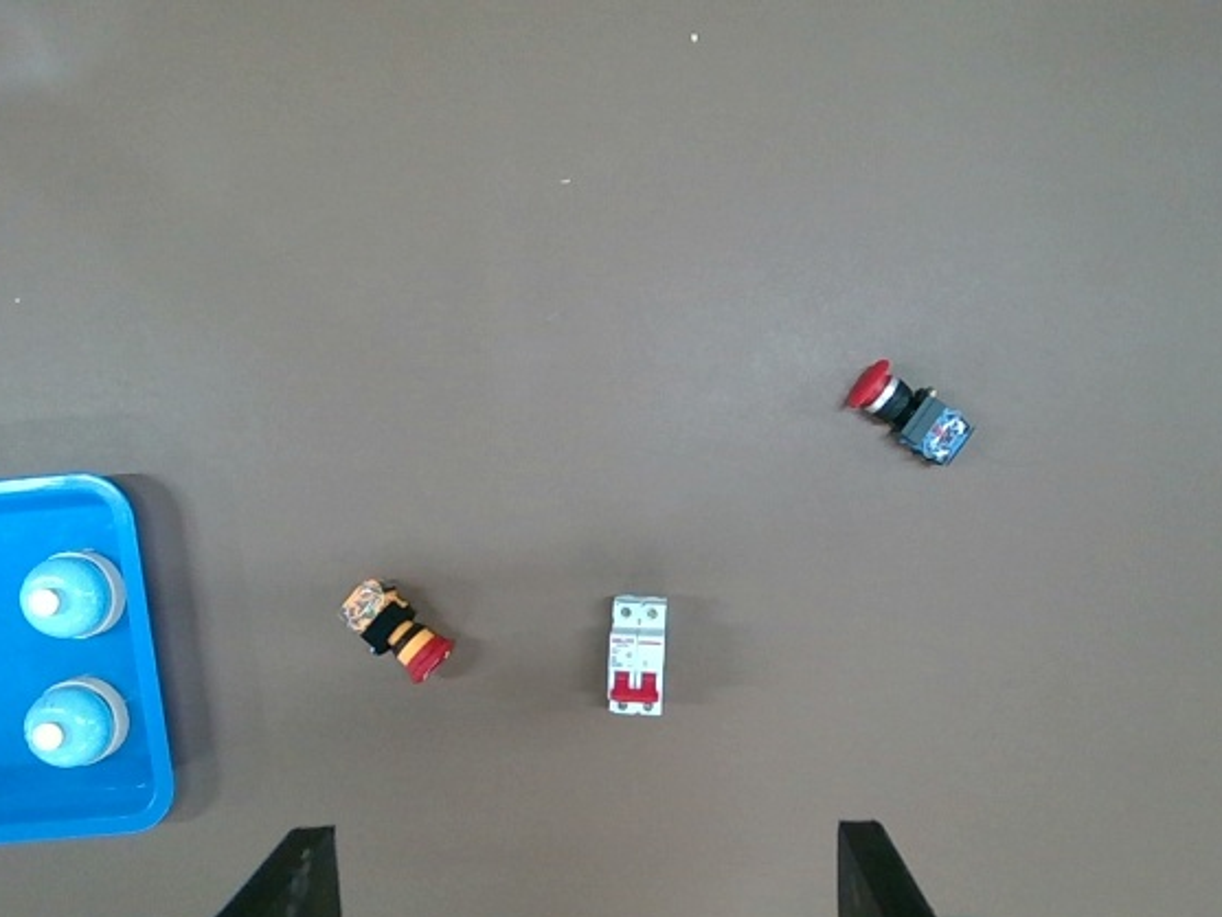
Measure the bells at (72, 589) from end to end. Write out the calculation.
True span ≈ 6.1 cm
Edge pixels: (72, 553), (72, 639)
Apparent span = 639 − 553 = 86 px
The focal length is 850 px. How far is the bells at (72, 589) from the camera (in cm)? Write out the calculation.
Depth = focal length × true span ÷ apparent span = 850 × 6.1 ÷ 86 = 60.3 cm
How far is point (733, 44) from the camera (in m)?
0.568
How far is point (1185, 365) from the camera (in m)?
0.576
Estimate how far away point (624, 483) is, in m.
0.601
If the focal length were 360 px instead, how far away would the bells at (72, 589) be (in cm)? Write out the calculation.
Depth = focal length × true span ÷ apparent span = 360 × 6.1 ÷ 86 = 25.5 cm
